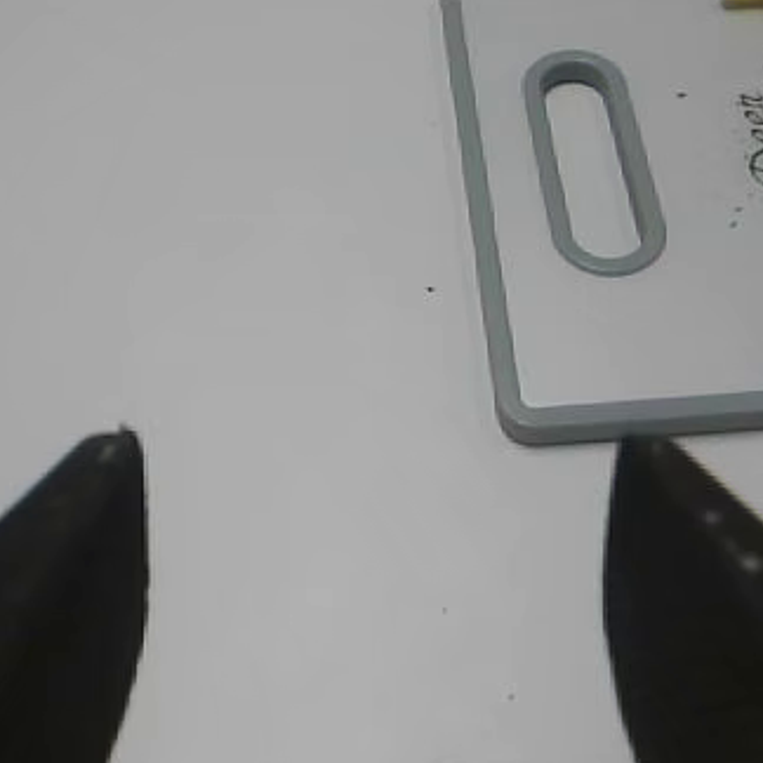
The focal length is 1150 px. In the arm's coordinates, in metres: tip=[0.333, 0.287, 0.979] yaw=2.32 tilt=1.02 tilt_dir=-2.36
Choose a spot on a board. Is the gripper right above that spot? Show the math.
Board: at (540, 344)
Where the gripper would land: below the image
Error right in the image ~ 0.050 m
Error up in the image ~ 0.156 m
Image right, in the arm's axes = (cos(yaw), sin(yaw)) = (cos(2.32), sin(2.32)) = (-0.681, 0.732)
Image up, in the arm's axes = (-sin(yaw), cos(yaw)) = (-0.732, -0.681)
Move = error right * image right + error up * image up = 0.050 * (-0.681, 0.732) + 0.156 * (-0.732, -0.681) = (-0.148, -0.070) m
Goal = tip + move = (0.333, 0.287) + (-0.148, -0.070) = (0.185, 0.217) m
Length of the move = sqrt((-0.148)**2 + (-0.070)**2) = 0.164 m
Lined up (within 0.02 m)? 0.164 >= 0.02, so no
